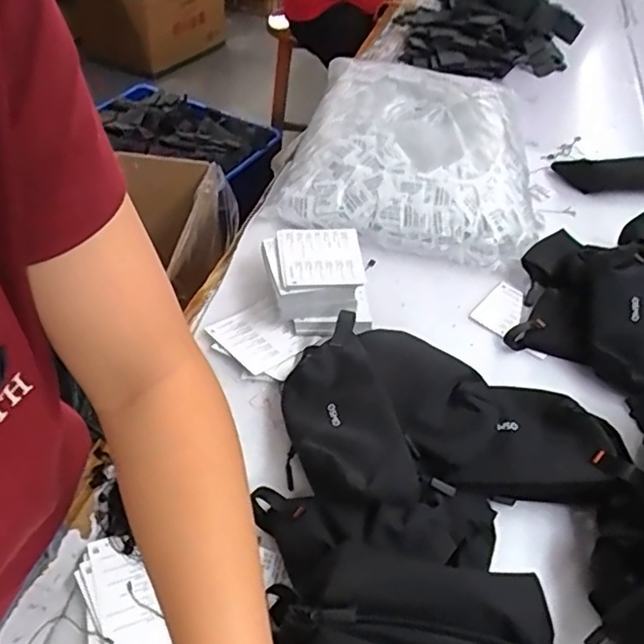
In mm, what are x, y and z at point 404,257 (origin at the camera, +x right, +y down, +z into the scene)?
(108, -84, 776)

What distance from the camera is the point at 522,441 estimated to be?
561 millimetres

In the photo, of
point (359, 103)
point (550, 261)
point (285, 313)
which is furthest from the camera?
point (359, 103)

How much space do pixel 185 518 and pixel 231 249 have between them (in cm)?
50.6

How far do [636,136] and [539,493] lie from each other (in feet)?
3.147

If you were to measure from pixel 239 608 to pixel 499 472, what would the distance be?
329 millimetres

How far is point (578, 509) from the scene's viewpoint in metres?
0.561

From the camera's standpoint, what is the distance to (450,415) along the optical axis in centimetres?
54.8

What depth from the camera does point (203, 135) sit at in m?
1.878

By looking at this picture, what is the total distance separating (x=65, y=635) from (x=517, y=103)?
1075mm

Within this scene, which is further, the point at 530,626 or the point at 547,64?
the point at 547,64

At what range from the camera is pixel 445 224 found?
78.9 cm

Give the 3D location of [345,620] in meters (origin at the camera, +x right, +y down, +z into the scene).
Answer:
(0.016, 0.202, 0.403)

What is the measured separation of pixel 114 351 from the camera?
0.309 m

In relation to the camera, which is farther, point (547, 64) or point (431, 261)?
point (547, 64)

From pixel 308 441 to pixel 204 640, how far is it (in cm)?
24.4

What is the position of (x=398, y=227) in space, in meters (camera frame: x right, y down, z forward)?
(0.101, -0.125, 0.786)

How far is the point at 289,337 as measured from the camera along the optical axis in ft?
2.247

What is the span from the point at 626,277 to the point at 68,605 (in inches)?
26.27

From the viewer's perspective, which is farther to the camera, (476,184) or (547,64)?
(547,64)

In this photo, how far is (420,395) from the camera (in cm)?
56.8

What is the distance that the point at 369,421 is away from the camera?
1.802 ft

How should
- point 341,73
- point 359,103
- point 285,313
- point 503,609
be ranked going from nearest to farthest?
point 503,609, point 285,313, point 359,103, point 341,73
